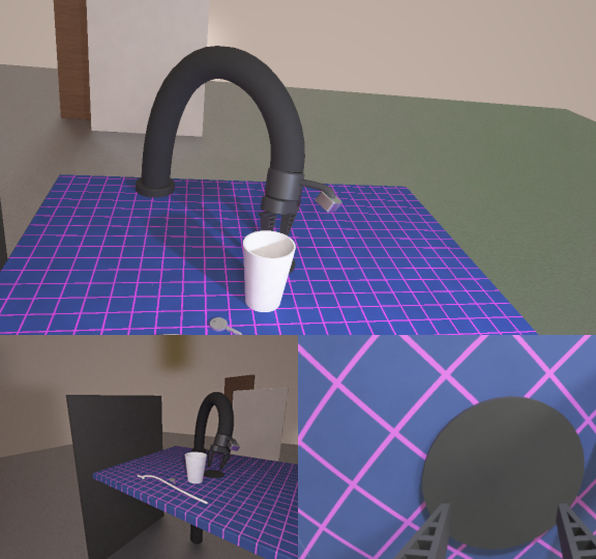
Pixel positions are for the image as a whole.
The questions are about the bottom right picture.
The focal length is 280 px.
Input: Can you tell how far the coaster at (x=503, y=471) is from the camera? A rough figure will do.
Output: approximately 15 cm
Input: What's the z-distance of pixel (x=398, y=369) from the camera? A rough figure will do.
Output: approximately 13 cm
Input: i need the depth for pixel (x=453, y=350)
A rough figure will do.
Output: approximately 13 cm
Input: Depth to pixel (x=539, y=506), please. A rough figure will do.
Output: approximately 16 cm
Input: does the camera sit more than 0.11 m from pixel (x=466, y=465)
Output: yes
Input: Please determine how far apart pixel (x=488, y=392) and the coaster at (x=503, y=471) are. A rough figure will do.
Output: approximately 4 cm
